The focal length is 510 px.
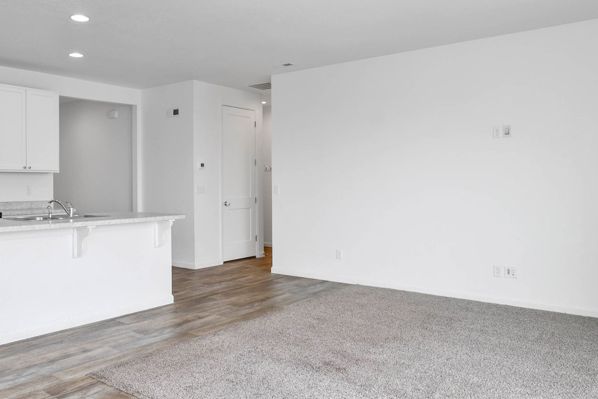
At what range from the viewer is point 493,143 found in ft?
17.7

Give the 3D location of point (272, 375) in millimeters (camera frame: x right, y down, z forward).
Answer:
(-183, 1121, 3214)

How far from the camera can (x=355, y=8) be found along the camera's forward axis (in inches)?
171

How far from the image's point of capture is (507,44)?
5.31m

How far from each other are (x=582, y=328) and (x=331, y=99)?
3.56 metres

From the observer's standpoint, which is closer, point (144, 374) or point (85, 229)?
point (144, 374)

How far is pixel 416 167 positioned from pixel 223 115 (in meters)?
3.08

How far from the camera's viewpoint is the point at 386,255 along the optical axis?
6.04 metres

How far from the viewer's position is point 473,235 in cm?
551

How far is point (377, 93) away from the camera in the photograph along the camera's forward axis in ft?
19.9

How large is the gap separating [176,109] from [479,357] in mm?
5173

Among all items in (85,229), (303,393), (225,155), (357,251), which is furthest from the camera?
(225,155)

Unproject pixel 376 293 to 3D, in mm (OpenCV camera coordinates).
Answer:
(818, 1046, 5765)

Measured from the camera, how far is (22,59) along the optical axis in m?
5.61

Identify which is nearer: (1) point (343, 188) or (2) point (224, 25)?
(2) point (224, 25)

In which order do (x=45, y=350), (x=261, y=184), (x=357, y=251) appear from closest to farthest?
(x=45, y=350) < (x=357, y=251) < (x=261, y=184)

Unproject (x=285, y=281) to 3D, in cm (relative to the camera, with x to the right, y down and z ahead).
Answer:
(-20, 103, 637)

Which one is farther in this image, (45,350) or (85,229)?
(85,229)

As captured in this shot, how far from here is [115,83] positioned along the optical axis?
279 inches

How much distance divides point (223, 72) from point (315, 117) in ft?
4.30

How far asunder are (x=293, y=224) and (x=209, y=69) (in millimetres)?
2238

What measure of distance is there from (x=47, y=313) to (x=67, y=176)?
5019 mm

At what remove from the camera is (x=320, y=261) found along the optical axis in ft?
21.5
